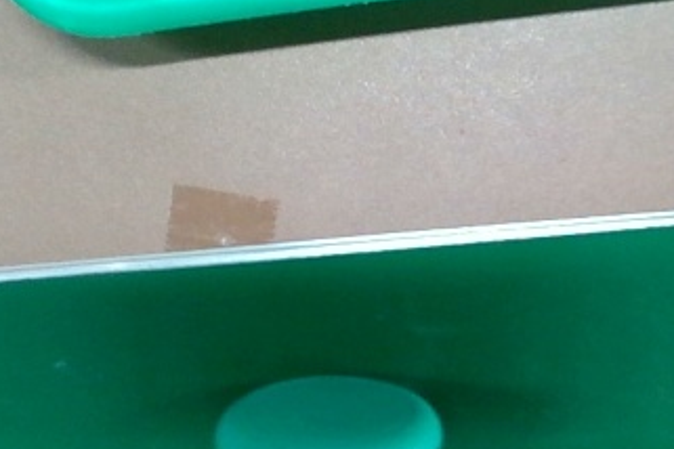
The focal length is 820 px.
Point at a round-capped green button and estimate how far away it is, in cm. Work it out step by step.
Position in the image: (328, 441)
Edges: (217, 441), (439, 441)
Apparent span = 439 - 217 = 222 px
True span ≈ 3.9 cm
Depth = focal length * true span / apparent span = 820 * 3.9 / 222 = 14.4 cm
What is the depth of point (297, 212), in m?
0.225
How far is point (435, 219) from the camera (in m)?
0.225
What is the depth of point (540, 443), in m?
0.159
